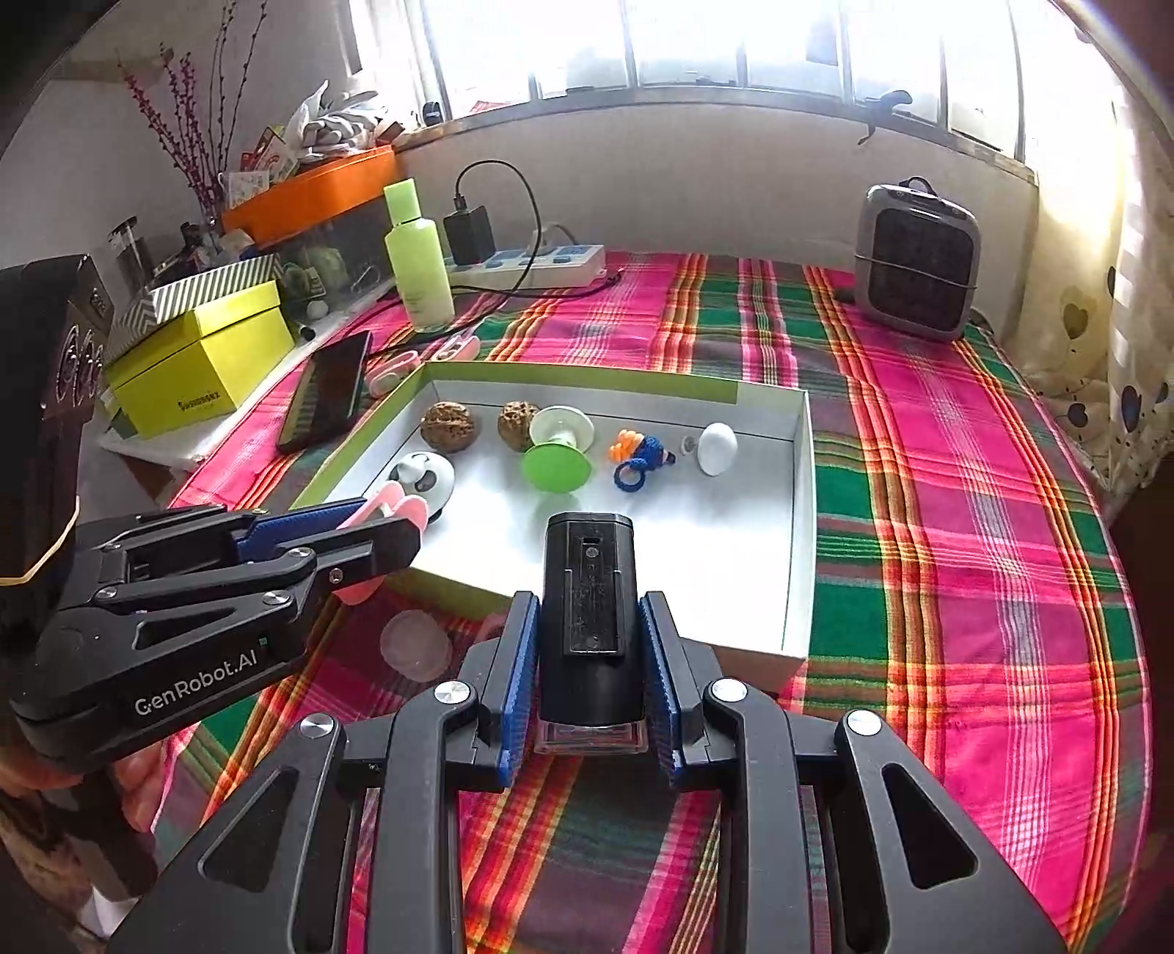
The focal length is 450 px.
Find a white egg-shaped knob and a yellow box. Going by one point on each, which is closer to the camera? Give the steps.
White egg-shaped knob: at (719, 442), depth ~ 20.9 cm
Yellow box: at (230, 332), depth ~ 36.1 cm
Depths: 20.9 < 36.1
Answer: white egg-shaped knob
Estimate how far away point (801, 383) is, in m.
0.273
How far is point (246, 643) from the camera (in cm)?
7.3
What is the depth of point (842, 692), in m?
0.140
